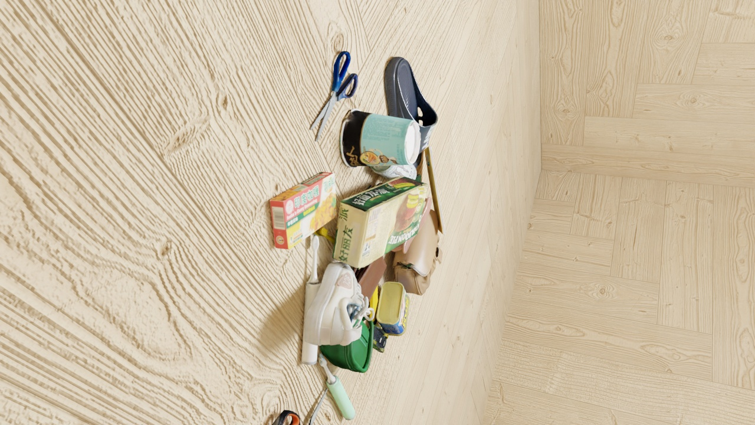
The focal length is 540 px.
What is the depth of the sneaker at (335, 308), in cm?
90.1
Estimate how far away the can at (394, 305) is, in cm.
120.3
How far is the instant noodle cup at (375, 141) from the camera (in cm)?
97.4
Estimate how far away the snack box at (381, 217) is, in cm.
101.7
